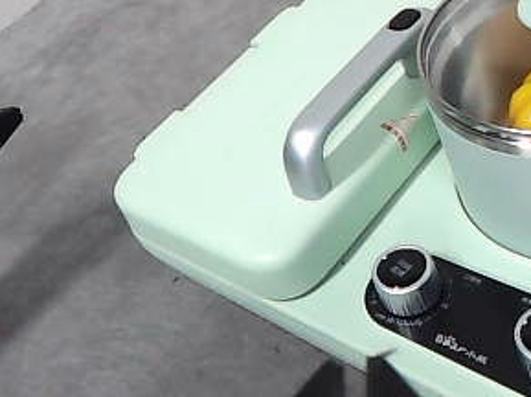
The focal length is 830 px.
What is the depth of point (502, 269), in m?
0.433
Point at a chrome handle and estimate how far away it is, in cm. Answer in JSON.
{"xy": [392, 45], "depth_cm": 47.6}
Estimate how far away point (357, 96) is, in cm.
46.3
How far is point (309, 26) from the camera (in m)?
0.584
